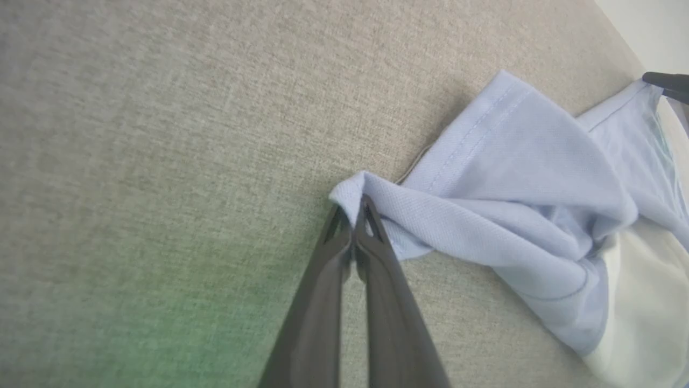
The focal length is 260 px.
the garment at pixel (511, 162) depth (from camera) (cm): 12.2
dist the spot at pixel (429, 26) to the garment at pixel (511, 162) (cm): 8.0
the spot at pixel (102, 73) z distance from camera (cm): 7.7
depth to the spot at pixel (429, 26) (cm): 13.3
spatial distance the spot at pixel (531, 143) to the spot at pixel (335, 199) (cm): 10.1
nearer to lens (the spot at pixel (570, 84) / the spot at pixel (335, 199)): spot at pixel (335, 199)
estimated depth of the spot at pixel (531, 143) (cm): 12.2
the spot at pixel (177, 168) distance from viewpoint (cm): 8.3
